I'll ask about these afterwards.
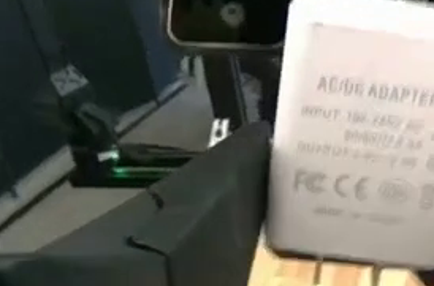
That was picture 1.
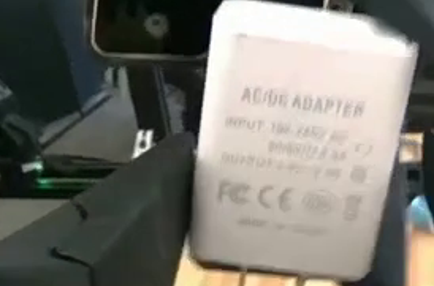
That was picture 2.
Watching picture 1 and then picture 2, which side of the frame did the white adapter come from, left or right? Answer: right
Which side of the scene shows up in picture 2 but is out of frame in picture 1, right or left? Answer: right
